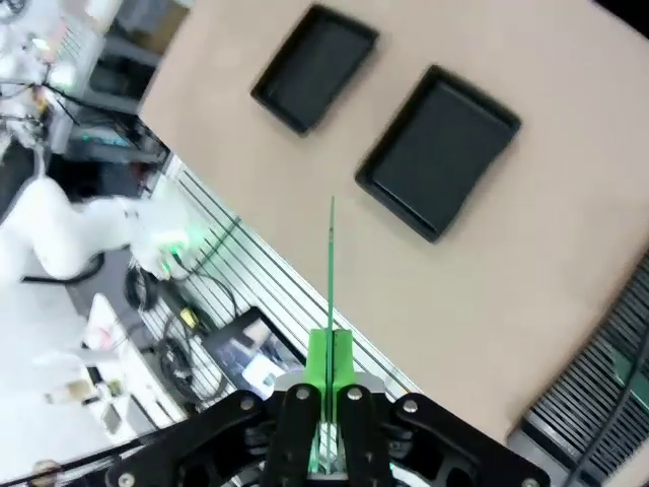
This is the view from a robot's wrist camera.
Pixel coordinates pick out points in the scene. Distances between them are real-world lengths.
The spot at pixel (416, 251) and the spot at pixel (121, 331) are 0.95 m apart.
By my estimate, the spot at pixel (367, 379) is 0.12 m from the camera.
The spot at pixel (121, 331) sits 0.99 m from the camera.
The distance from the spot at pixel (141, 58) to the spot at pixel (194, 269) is 1.28 m.
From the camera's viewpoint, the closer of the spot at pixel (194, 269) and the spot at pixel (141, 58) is the spot at pixel (194, 269).
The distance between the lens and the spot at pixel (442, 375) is 0.45 m.
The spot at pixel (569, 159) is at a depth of 0.36 m.
